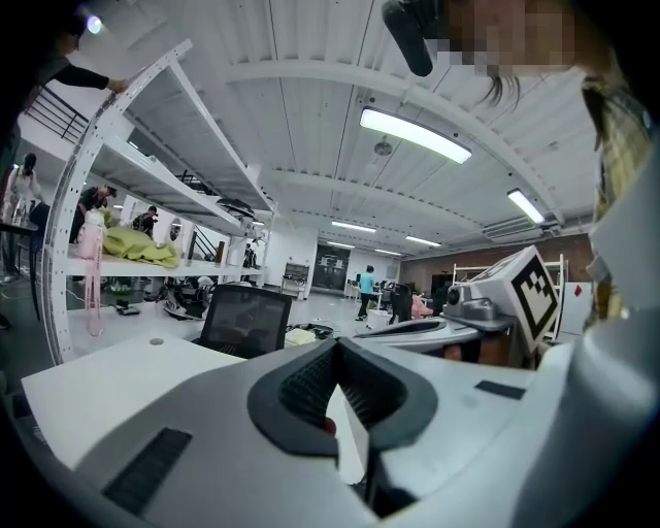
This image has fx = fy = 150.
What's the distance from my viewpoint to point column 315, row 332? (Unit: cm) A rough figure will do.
253 cm.
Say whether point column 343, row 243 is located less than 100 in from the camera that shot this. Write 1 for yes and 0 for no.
0
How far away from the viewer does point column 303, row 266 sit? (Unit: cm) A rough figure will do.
Maybe 476 cm.
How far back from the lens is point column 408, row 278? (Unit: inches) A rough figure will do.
The depth is 214 in.
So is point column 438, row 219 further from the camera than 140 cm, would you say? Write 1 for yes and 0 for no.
1
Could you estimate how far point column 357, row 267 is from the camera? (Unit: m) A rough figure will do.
It's 5.01 m away.
